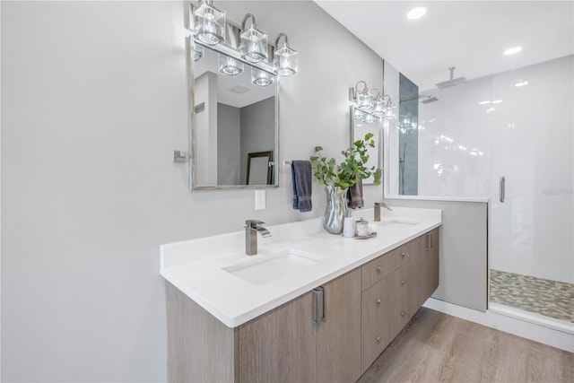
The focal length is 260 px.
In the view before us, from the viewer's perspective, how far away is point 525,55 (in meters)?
2.43

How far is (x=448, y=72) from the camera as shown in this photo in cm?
275

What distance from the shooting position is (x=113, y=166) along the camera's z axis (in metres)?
1.00

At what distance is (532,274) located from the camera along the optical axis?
2719mm

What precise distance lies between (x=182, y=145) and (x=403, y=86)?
2.58 m

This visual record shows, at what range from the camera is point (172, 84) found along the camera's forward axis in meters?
1.15

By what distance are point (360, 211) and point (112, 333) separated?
196 cm

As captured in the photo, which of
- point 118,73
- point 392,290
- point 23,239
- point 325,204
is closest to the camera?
point 23,239

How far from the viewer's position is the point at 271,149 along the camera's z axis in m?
1.57

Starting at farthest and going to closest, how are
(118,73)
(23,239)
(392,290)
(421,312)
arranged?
1. (421,312)
2. (392,290)
3. (118,73)
4. (23,239)

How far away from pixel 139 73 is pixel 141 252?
742 mm

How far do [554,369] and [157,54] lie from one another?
9.58ft

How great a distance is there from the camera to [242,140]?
1.44m

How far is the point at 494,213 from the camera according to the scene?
9.61 ft

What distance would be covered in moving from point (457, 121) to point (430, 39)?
1187mm

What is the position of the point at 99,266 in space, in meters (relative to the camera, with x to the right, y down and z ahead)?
(-0.71, 0.29, 0.98)

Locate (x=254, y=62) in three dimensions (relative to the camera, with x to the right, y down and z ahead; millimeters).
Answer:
(-183, -723, 1448)

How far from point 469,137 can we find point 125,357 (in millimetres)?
3583

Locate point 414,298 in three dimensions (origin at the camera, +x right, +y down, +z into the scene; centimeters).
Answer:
(93, 77, 188)

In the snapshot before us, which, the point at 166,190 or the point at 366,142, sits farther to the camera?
the point at 366,142

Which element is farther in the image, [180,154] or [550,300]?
[550,300]

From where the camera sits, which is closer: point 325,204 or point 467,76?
point 325,204

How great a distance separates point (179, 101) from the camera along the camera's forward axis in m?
1.18
